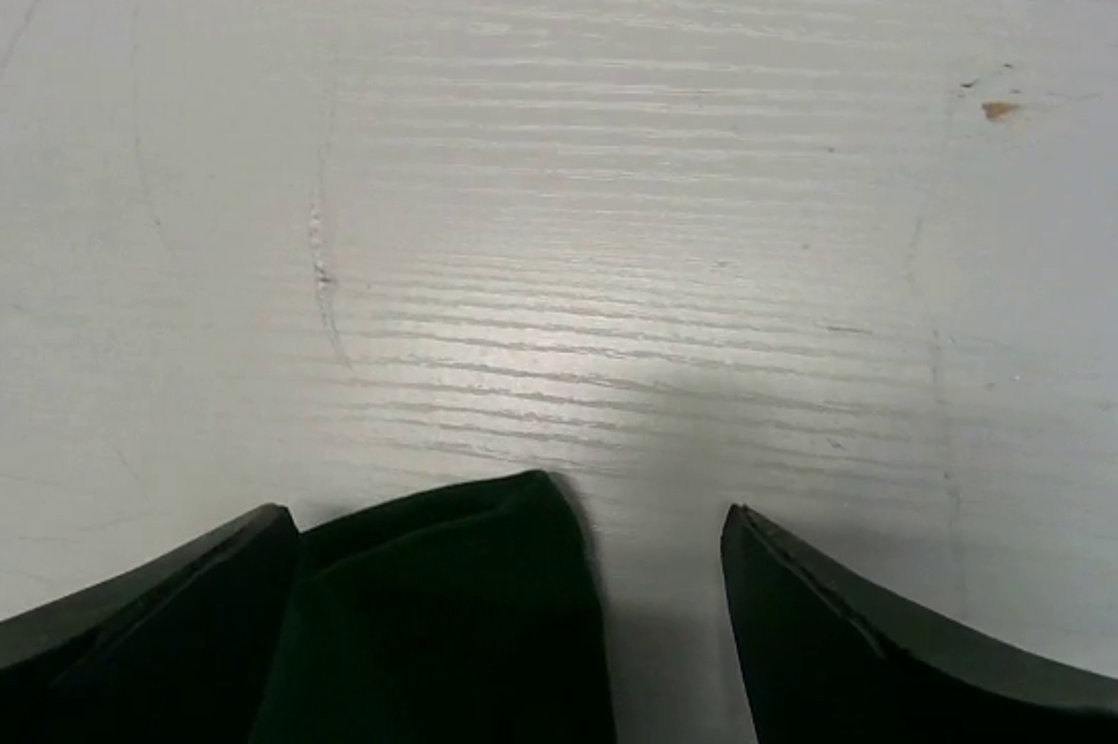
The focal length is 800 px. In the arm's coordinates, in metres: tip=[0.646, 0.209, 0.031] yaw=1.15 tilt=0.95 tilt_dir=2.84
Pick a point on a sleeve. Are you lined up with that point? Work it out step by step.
Sleeve: at (439, 710)
Spot straight below the gripper: (506, 526)
Offset right in the picture ~ -0.011 m
Offset up in the picture ~ -0.034 m
Picture right, in the arm's axes = (cos(yaw), sin(yaw)) = (cos(1.15), sin(1.15)) = (0.408, 0.913)
Picture up, in the arm's axes = (-sin(yaw), cos(yaw)) = (-0.913, 0.408)
Move = offset right * picture right + offset up * picture up = -0.011 * (0.408, 0.913) + (-0.034) * (-0.913, 0.408) = (0.027, -0.024) m
Target = tip + move = (0.646, 0.209) + (0.027, -0.024) = (0.673, 0.185) m
Distance to move = sqrt(0.027**2 + (-0.024)**2) = 0.036 m
Lined up (within 0.02 m)? 0.036 >= 0.02, so no
